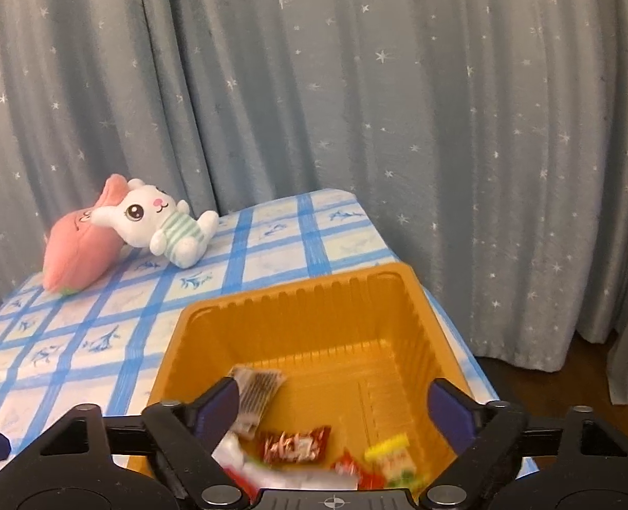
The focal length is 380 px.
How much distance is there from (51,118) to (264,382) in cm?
77.9

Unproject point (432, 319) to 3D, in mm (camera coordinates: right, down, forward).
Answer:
(83, 45, 259)

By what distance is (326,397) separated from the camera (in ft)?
0.97

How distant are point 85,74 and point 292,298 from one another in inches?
30.03

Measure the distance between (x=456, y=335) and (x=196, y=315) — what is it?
240 millimetres

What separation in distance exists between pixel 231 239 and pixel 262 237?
6.0 cm

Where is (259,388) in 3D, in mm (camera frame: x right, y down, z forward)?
(-43, 103, 287)

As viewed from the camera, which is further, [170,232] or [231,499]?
[170,232]

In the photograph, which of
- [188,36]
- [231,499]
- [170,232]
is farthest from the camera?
[188,36]

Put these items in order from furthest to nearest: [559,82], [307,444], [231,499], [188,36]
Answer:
[559,82], [188,36], [307,444], [231,499]

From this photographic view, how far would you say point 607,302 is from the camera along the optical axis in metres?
1.00

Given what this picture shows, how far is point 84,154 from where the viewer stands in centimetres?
74.3

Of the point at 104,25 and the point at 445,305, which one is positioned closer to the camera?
the point at 104,25

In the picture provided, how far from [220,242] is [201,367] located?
35.2 centimetres

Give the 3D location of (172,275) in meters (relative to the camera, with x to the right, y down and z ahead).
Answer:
(-0.216, 0.028, 0.563)

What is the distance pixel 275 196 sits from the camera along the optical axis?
782 millimetres

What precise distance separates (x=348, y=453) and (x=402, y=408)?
0.07 metres

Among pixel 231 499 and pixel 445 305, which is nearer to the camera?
pixel 231 499

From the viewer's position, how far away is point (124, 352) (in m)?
0.40

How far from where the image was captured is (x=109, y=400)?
13.24 inches

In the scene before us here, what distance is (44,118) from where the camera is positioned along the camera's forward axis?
0.66 m

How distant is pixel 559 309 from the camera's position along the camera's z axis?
966mm

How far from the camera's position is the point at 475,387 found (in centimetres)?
26.3
